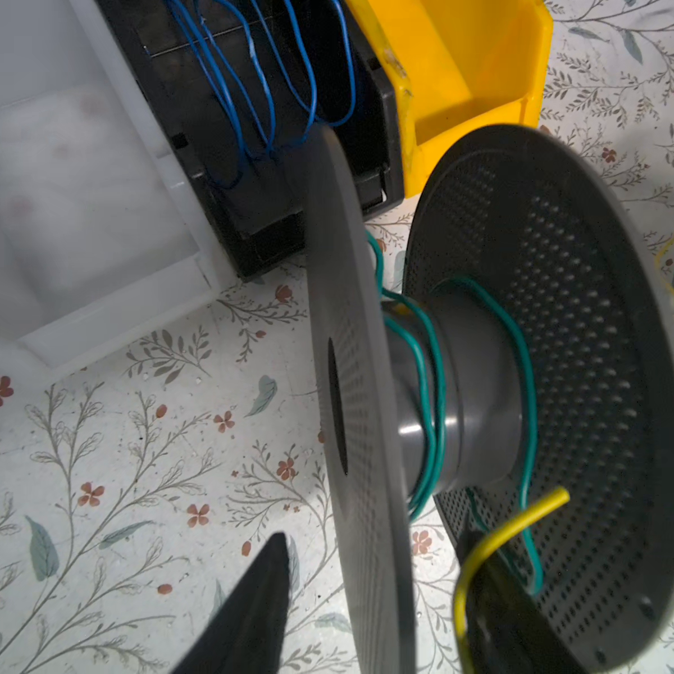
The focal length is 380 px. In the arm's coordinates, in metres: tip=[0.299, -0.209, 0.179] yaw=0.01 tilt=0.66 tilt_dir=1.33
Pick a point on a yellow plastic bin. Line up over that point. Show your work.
Yellow plastic bin: at (461, 52)
Going straight down, the gripper lands at: (370, 556)
Error right in the picture ~ 0.103 m
Error up in the picture ~ 0.295 m
Picture right, in the arm's axes = (cos(yaw), sin(yaw)) = (cos(0.01), sin(0.01)) = (1.000, 0.010)
Picture up, in the arm's axes = (-sin(yaw), cos(yaw)) = (-0.010, 1.000)
Move = error right * picture right + error up * picture up = 0.103 * (1.000, 0.010) + 0.295 * (-0.010, 1.000) = (0.100, 0.296) m
New position = tip + move = (0.299, -0.209) + (0.100, 0.296) = (0.399, 0.087) m
Length of the move = sqrt(0.100**2 + 0.296**2) = 0.312 m
Lined up before the move (within 0.02 m)? 0.312 >= 0.02, so no
